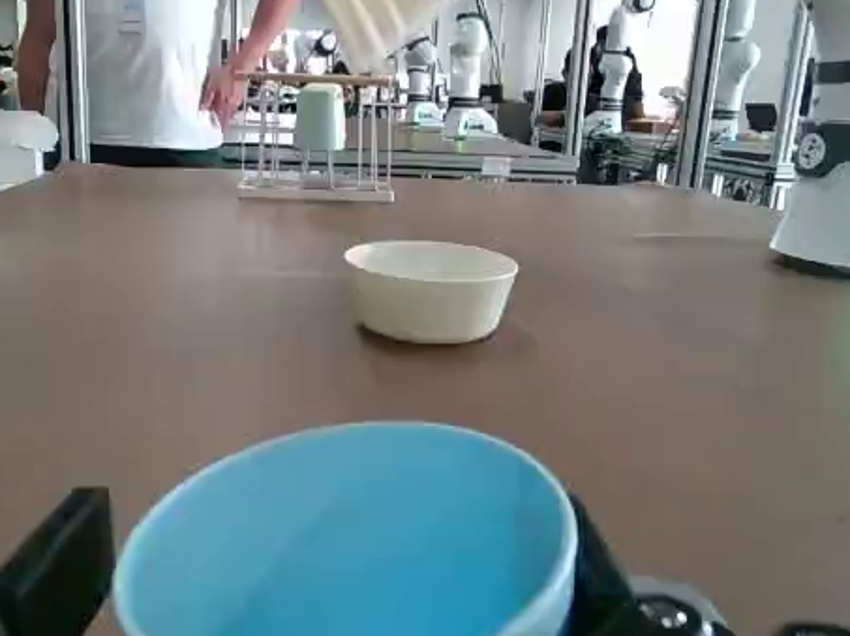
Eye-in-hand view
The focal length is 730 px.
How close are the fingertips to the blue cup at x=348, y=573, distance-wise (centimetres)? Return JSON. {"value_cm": 1.5}
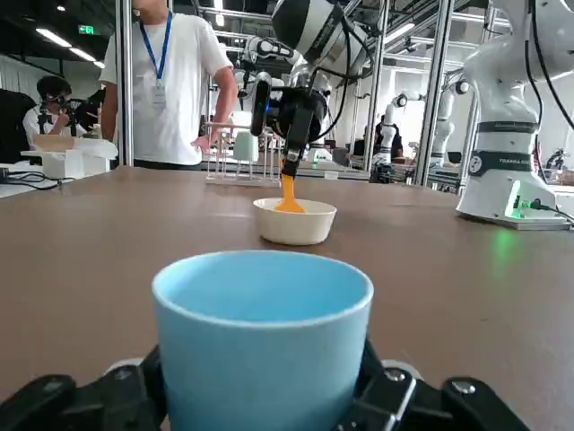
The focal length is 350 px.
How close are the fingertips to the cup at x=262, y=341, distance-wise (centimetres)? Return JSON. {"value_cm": 7.5}
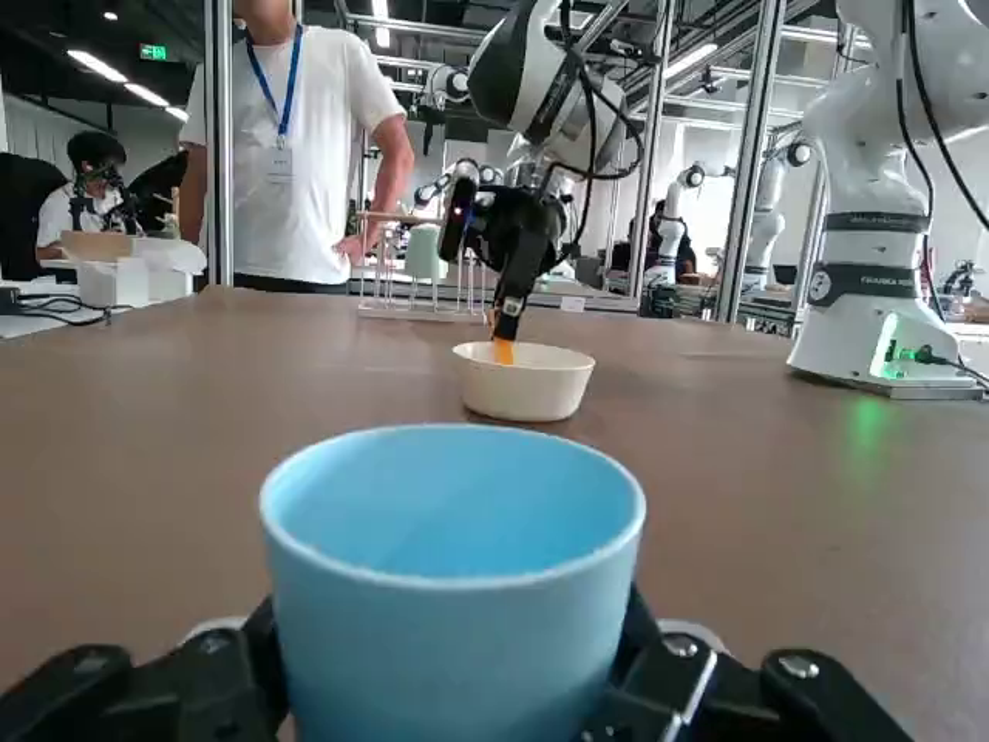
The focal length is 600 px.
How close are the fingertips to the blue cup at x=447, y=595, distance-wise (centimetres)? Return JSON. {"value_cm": 7.6}
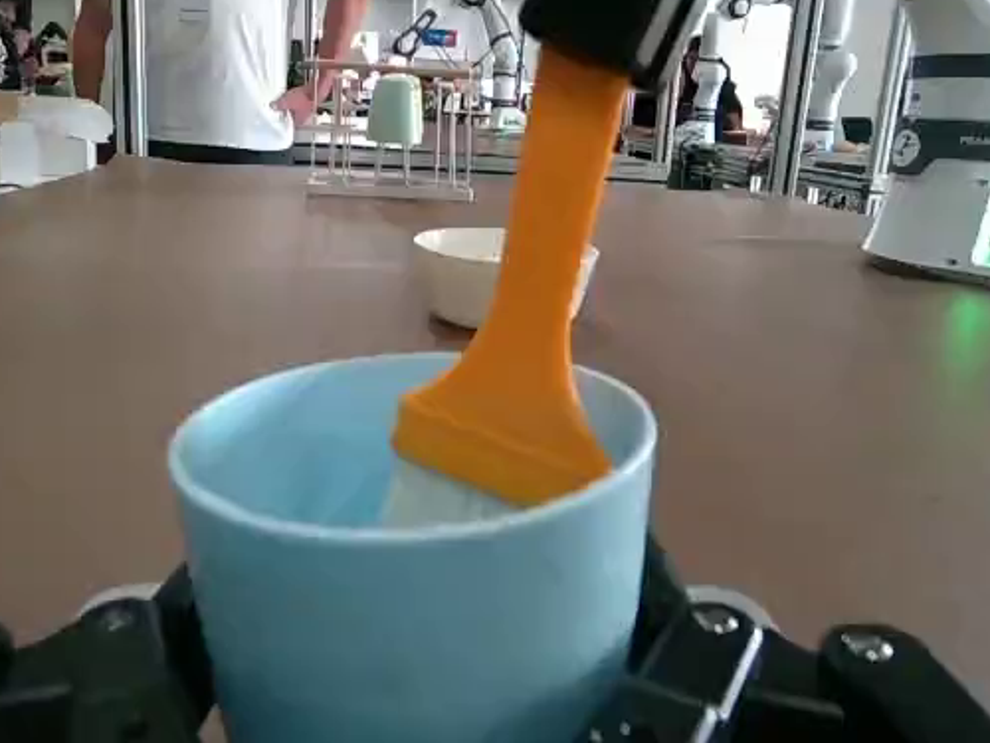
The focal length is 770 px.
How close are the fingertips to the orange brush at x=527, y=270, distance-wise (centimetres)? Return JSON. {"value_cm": 6.5}
